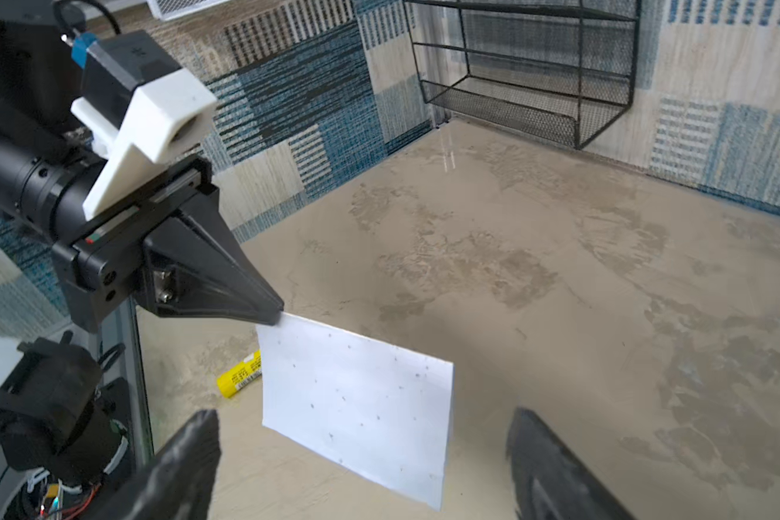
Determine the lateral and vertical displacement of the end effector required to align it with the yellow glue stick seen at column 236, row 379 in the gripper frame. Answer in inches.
Left 5.7 in, down 11.0 in.
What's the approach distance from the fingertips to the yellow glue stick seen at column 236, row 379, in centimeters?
Roughly 26.6 cm.
